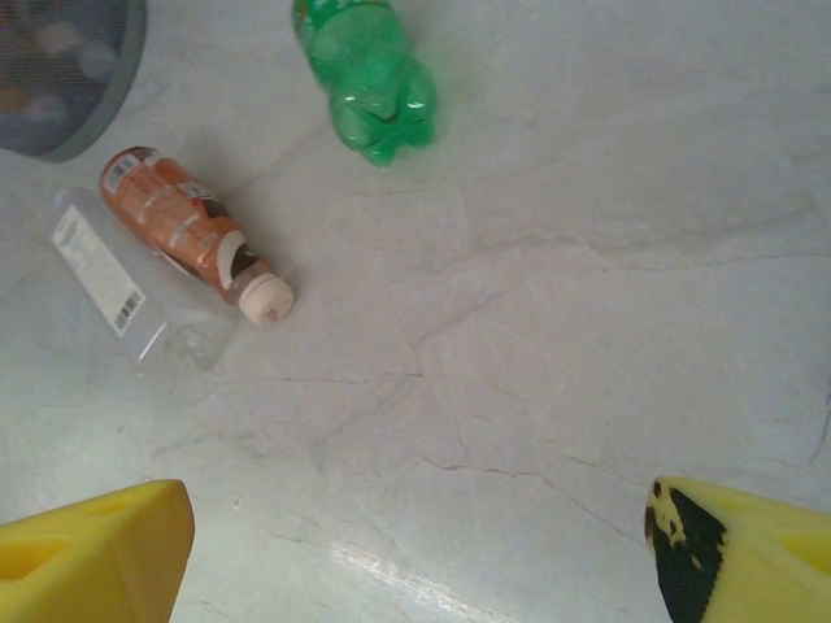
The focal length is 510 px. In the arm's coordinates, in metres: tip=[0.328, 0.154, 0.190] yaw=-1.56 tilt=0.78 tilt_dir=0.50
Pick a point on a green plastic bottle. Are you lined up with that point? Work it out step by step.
Green plastic bottle: at (382, 91)
Where the gripper would land if it went straight down: (568, 450)
Error right in the picture ≈ -0.075 m
Error up in the picture ≈ 0.187 m
Picture right, in the arm's axes = (cos(yaw), sin(yaw)) = (cos(-1.56), sin(-1.56)) = (0.011, -1.000)
Picture up, in the arm's axes = (-sin(yaw), cos(yaw)) = (1.000, 0.011)
Move = error right * picture right + error up * picture up = -0.075 * (0.011, -1.000) + 0.187 * (1.000, 0.011) = (0.186, 0.077) m
Target = tip + move = (0.328, 0.154) + (0.186, 0.077) = (0.514, 0.231) m
Length of the move = sqrt(0.186^2 + 0.077^2) = 0.201 m
Lined up (within 0.02 m)? 0.201 >= 0.02, so no
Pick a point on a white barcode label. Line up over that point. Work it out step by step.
White barcode label: at (111, 286)
Where the gripper would land if it went straight down: (568, 450)
Error right in the picture ≈ -0.282 m
Error up in the picture ≈ 0.104 m
Picture right, in the arm's axes = (cos(yaw), sin(yaw)) = (cos(-1.56), sin(-1.56)) = (0.011, -1.000)
Picture up, in the arm's axes = (-sin(yaw), cos(yaw)) = (1.000, 0.011)
Move = error right * picture right + error up * picture up = -0.282 * (0.011, -1.000) + 0.104 * (1.000, 0.011) = (0.101, 0.283) m
Target = tip + move = (0.328, 0.154) + (0.101, 0.283) = (0.429, 0.437) m
Length of the move = sqrt(0.101^2 + 0.283^2) = 0.300 m
Lined up before the move (within 0.02 m)? 0.300 >= 0.02, so no
